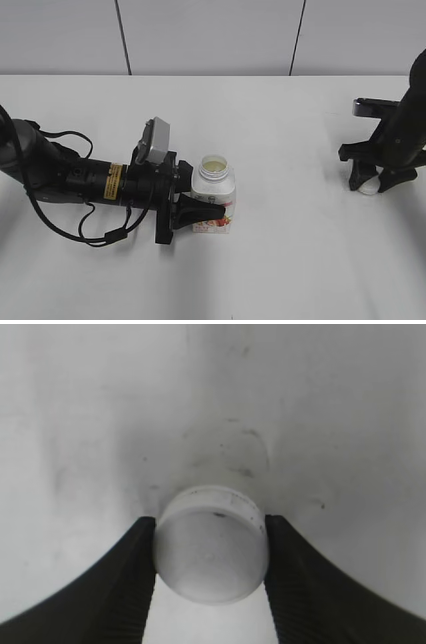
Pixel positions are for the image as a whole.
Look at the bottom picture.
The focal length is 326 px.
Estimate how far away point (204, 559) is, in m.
0.104
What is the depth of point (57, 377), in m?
0.108
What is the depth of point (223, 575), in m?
0.105
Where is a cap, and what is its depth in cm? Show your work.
Pixel: (211, 554)
Opposite edges: (211, 485), (211, 604)
Size in the image = 604 − 485 = 119 px
True size ≈ 3.9 cm
Depth = focal length × true size ÷ size in the image = 326 × 3.9 ÷ 119 = 10.7 cm
